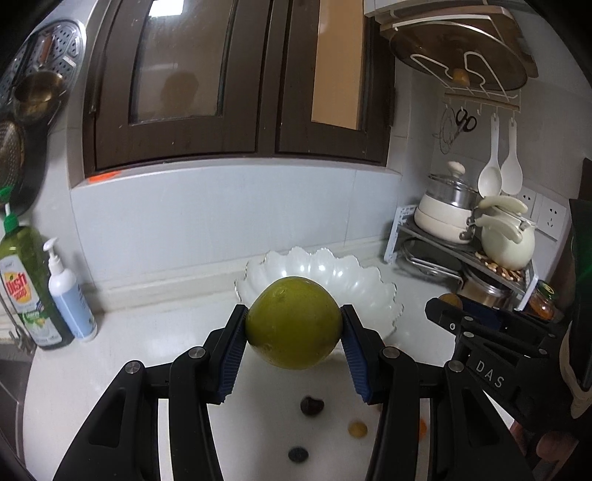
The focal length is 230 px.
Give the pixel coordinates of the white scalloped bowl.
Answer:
(374, 281)

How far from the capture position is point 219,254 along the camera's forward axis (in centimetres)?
43.1

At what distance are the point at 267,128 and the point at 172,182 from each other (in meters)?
0.225

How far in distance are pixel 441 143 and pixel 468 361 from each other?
65.3 cm

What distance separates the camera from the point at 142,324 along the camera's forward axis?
331 millimetres

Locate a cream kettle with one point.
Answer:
(509, 241)

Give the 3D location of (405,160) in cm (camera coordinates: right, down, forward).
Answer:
(31.9, -25.9, 55.6)

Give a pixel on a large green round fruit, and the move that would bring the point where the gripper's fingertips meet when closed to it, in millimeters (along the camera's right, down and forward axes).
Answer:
[293, 322], offset (0, -6, -41)

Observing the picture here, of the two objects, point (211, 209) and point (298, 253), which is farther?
point (298, 253)

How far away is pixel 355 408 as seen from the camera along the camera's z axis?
0.244 m

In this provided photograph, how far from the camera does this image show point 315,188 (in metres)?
0.466

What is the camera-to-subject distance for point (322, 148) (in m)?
0.502

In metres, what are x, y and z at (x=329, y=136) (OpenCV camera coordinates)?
(0.086, -0.276, 0.495)

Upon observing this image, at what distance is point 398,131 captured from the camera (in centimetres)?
54.5

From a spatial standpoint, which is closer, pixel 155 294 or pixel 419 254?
pixel 155 294

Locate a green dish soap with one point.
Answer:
(28, 289)

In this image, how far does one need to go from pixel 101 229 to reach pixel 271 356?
394 mm

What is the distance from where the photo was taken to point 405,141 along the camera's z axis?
0.535 meters

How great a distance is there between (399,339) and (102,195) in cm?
57.9

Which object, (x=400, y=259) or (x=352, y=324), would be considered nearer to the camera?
(x=352, y=324)

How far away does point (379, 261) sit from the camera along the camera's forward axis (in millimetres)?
623

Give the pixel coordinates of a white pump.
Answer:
[70, 296]
